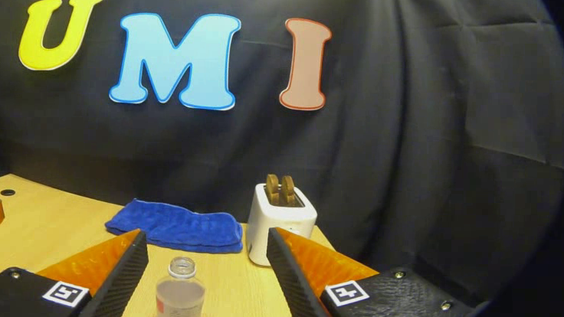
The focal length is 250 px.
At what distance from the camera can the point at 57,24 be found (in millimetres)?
389

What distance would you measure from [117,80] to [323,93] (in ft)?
1.841

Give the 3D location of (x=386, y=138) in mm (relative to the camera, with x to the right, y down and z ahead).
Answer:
(315, -56, 678)

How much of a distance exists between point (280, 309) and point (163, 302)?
0.780 ft

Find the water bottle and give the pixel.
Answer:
(178, 307)

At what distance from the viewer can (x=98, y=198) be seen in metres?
0.554

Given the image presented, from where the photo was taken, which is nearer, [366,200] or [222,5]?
[222,5]

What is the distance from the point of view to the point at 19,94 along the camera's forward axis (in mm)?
396

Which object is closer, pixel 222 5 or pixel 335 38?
pixel 222 5

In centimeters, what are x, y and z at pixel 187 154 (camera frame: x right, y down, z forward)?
(-23.9, -1.0, 58.8)

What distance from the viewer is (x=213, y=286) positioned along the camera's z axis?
1.295ft

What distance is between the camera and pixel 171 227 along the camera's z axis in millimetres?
514

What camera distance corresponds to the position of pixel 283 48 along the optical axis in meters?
0.589

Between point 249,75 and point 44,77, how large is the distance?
2.062 feet

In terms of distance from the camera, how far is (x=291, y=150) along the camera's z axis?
25.83 inches

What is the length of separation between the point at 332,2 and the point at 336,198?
25.93 inches

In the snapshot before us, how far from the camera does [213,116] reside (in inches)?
22.89
